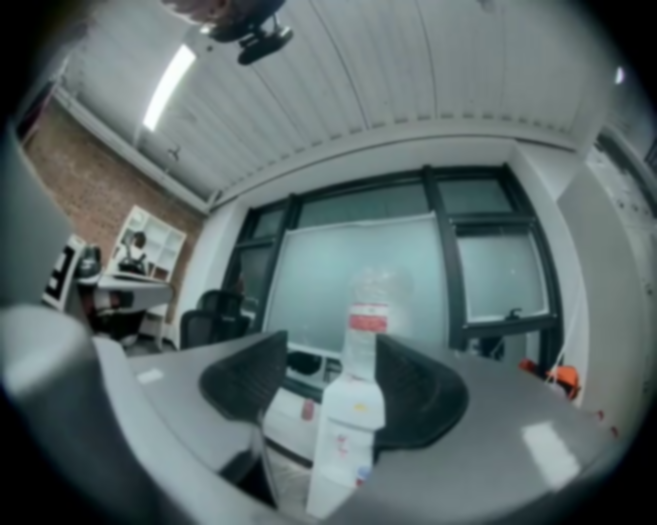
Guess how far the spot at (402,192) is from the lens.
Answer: about 1.50 m
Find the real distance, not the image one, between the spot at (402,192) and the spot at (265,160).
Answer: about 1.77 m
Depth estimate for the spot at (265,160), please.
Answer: about 1.77 m
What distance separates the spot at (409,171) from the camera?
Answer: about 1.41 m
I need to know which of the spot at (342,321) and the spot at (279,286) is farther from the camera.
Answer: the spot at (279,286)
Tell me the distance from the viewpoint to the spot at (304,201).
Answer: about 2.03 m
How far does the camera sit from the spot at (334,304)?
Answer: about 1.27 m
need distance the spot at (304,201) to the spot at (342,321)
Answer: about 1.61 m
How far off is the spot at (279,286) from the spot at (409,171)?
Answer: about 1.83 m
